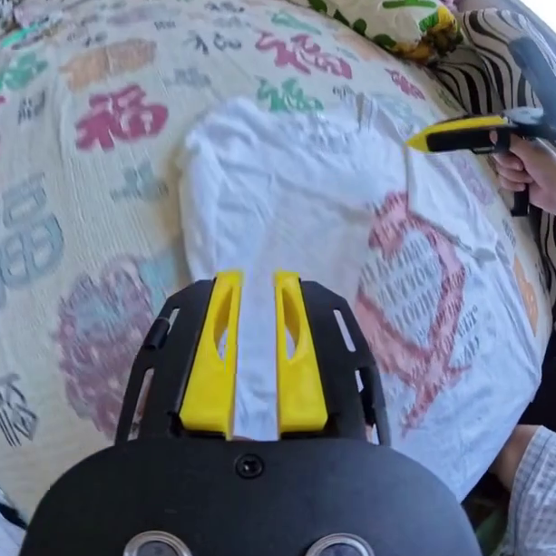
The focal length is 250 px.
**Question:** Estimate how far from the lens point (x=420, y=441) is. Report lengths in meters.
**Answer:** Judging by eye, point (x=420, y=441) is 0.275 m from the camera.

**Question:** Is it point (x=470, y=268) or point (x=134, y=260) that's closer to the camera?
**Answer:** In the comparison between point (x=470, y=268) and point (x=134, y=260), the closer to the camera is point (x=134, y=260).

**Question:** What's the depth of point (x=365, y=226) in this frame, in meters?
**Answer:** From the viewpoint of this photo, point (x=365, y=226) is 0.329 m away.

**Question:** Please tell me the depth of point (x=333, y=408) as seen from the camera. Report lengths in meters.
**Answer:** The estimated depth of point (x=333, y=408) from the camera is 0.066 m.

**Question:** Next: depth of point (x=369, y=52) minus depth of point (x=79, y=182). Report lengths in meters.
**Answer:** How much farther point (x=369, y=52) is than point (x=79, y=182) from the camera: 0.345 m.

**Question:** How far from point (x=369, y=52) is point (x=365, y=226), in meters?
**Answer:** Measured point to point, point (x=365, y=226) and point (x=369, y=52) are 0.709 m apart.

